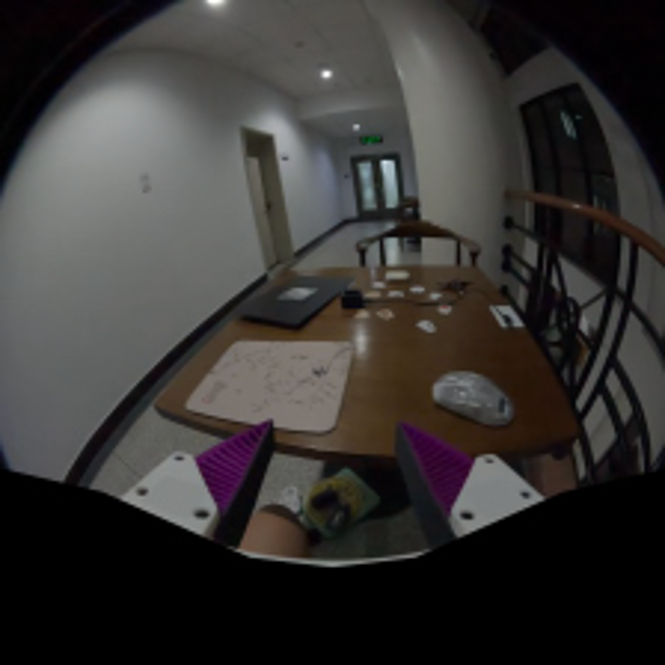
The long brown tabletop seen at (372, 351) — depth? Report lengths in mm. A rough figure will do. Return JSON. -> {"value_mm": 462}
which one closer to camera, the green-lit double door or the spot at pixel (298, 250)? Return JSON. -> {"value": "spot at pixel (298, 250)"}
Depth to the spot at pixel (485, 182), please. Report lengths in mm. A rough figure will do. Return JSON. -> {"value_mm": 1182}
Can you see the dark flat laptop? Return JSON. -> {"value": true}
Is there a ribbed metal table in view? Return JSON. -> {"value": false}
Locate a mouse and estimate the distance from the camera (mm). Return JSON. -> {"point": [470, 393], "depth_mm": 300}
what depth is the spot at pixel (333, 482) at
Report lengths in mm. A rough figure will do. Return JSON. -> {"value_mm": 930}
